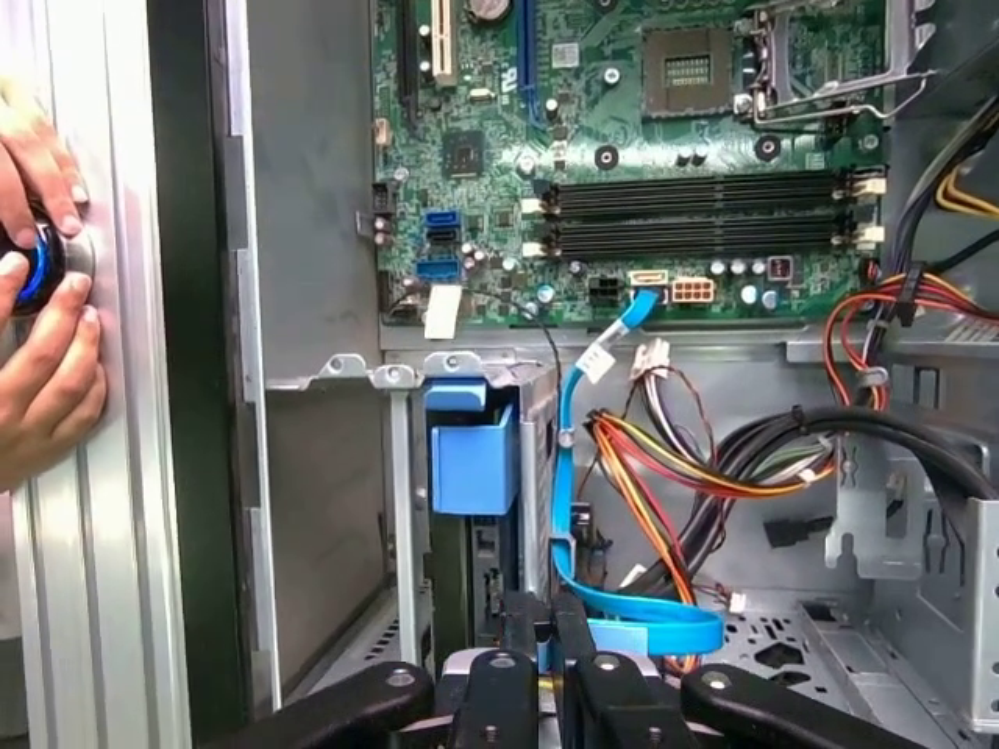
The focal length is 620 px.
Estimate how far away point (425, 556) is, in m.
0.189
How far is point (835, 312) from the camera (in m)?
0.272
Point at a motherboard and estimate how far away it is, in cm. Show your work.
Position in the image: (578, 155)
Edges: (376, 163), (884, 163)
Apparent span = 884 - 376 = 508 px
Real span ~ 24.3 cm
Depth = focal length * real span / apparent span = 620 * 24.3 / 508 = 29.7 cm
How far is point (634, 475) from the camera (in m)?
0.258
